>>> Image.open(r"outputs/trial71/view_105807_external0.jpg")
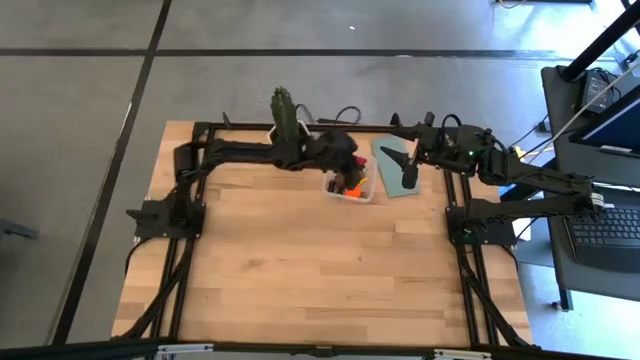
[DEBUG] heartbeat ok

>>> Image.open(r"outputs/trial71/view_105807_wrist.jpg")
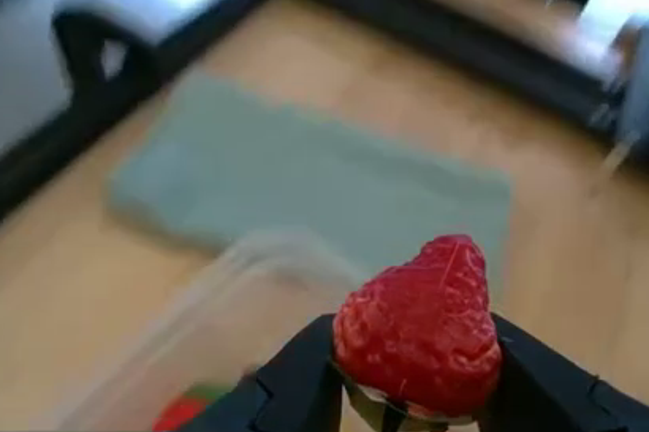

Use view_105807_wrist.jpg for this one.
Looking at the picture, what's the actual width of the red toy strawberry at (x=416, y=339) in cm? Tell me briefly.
Around 2.7 cm across.
